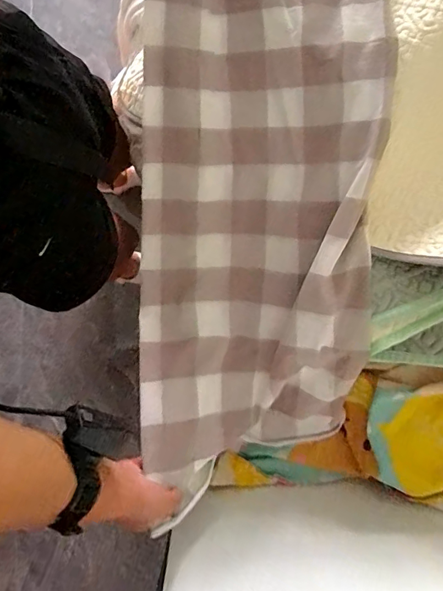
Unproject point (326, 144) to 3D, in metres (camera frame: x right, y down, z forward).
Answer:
(0.158, -0.234, 0.585)

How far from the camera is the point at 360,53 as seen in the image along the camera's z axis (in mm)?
525

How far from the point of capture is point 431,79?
55.7cm

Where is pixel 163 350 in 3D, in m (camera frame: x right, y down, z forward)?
(-0.090, 0.069, 0.668)

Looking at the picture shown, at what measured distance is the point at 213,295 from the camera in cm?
71.6

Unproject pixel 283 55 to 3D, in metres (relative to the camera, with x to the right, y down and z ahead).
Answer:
(0.094, -0.362, 0.551)

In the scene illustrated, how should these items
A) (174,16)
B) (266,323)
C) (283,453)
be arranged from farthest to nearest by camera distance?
(283,453) > (266,323) > (174,16)

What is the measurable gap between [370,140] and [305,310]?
261mm

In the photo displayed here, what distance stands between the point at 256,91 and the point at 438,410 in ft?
1.851

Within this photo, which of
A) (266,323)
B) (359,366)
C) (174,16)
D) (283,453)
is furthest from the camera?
(283,453)

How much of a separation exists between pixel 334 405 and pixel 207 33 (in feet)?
2.052

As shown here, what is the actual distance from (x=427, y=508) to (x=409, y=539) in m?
0.068

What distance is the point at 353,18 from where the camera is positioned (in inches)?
20.40

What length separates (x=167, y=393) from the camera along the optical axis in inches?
25.53

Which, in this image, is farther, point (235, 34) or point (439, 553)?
point (439, 553)

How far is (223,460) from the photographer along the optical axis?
2.681 feet

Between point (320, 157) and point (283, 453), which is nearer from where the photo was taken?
point (320, 157)

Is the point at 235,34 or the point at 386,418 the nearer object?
the point at 235,34

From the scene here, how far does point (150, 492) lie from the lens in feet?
1.817

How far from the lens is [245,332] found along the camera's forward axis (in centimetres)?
71.5

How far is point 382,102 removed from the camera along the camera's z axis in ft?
1.778

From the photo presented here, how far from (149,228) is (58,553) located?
4.495ft

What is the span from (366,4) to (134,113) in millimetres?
400
